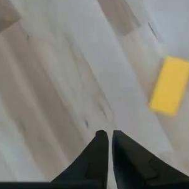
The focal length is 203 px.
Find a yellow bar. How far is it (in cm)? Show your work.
Location: (170, 84)
Endpoints: (161, 113), (180, 58)
Size in the image = sqrt((180 - 161)^2 + (113 - 58)^2) = 58 px
Actual size: about 6.2 cm
Distance = focal length * actual size / size in the image = 203 * 6.2 / 58 = 21.7 cm
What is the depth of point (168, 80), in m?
0.218
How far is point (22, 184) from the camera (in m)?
0.035
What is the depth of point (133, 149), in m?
0.081
